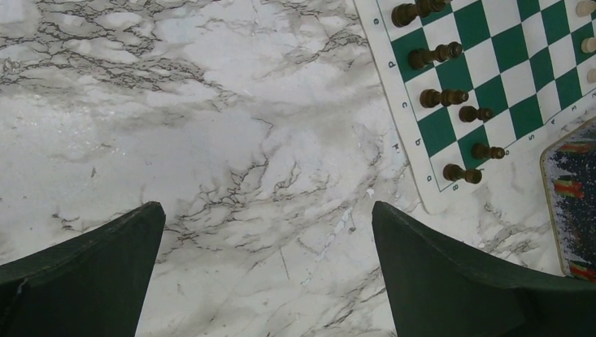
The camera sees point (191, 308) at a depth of 26 cm.
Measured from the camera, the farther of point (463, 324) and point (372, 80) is point (372, 80).
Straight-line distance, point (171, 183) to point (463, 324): 21 cm.
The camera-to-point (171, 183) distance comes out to 25 cm.
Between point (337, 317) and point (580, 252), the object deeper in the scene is point (580, 252).
